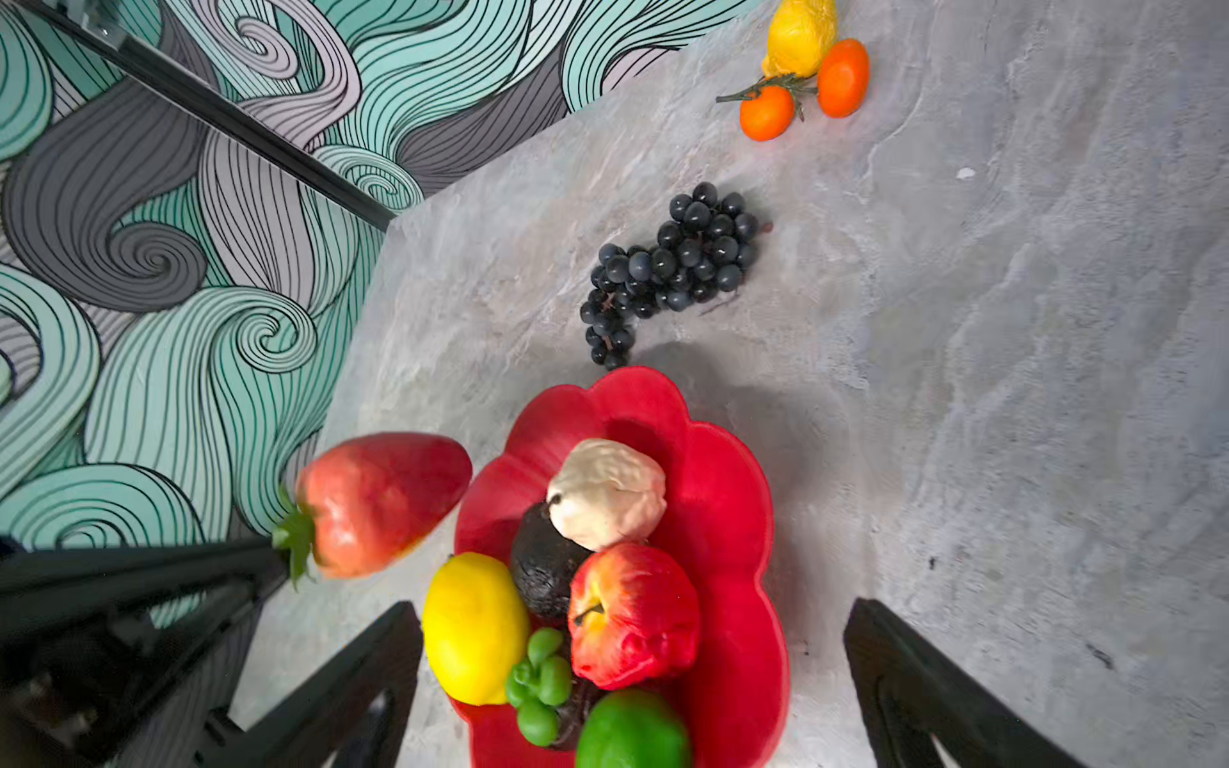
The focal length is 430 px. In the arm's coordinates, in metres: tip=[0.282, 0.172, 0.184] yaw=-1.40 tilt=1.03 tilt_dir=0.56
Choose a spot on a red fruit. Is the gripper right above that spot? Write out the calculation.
Red fruit: at (634, 612)
Where the gripper would land: (780, 616)
Offset right in the picture: about -0.068 m
Offset up in the picture: about 0.001 m
Picture right, in the arm's axes = (cos(yaw), sin(yaw)) = (cos(-1.40), sin(-1.40)) = (0.170, -0.985)
Picture up, in the arm's axes = (-sin(yaw), cos(yaw)) = (0.985, 0.170)
Move = offset right * picture right + offset up * picture up = -0.068 * (0.170, -0.985) + 0.001 * (0.985, 0.170) = (-0.011, 0.067) m
Goal = tip + move = (0.282, 0.172) + (-0.011, 0.067) = (0.271, 0.239) m
Distance to move = sqrt((-0.011)^2 + 0.067^2) = 0.068 m
Lined up (within 0.02 m)? 0.068 >= 0.02, so no
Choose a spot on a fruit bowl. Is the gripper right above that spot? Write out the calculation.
Fruit bowl: at (731, 697)
Where the gripper would land: (780, 616)
Offset right in the picture: about -0.034 m
Offset up in the picture: about -0.035 m
Picture right, in the arm's axes = (cos(yaw), sin(yaw)) = (cos(-1.40), sin(-1.40)) = (0.170, -0.985)
Picture up, in the arm's axes = (-sin(yaw), cos(yaw)) = (0.985, 0.170)
Move = offset right * picture right + offset up * picture up = -0.034 * (0.170, -0.985) + (-0.035) * (0.985, 0.170) = (-0.040, 0.028) m
Goal = tip + move = (0.282, 0.172) + (-0.040, 0.028) = (0.242, 0.200) m
Distance to move = sqrt((-0.040)^2 + 0.028^2) = 0.049 m
Lined up (within 0.02 m)? 0.049 >= 0.02, so no
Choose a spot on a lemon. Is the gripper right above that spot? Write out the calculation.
Lemon: at (475, 617)
Where the gripper would land: (780, 616)
Offset right in the picture: about -0.181 m
Offset up in the picture: about -0.004 m
Picture right, in the arm's axes = (cos(yaw), sin(yaw)) = (cos(-1.40), sin(-1.40)) = (0.170, -0.985)
Picture up, in the arm's axes = (-sin(yaw), cos(yaw)) = (0.985, 0.170)
Move = offset right * picture right + offset up * picture up = -0.181 * (0.170, -0.985) + (-0.004) * (0.985, 0.170) = (-0.035, 0.178) m
Goal = tip + move = (0.282, 0.172) + (-0.035, 0.178) = (0.247, 0.350) m
Distance to move = sqrt((-0.035)^2 + 0.178^2) = 0.181 m
Lined up (within 0.02 m)? 0.181 >= 0.02, so no
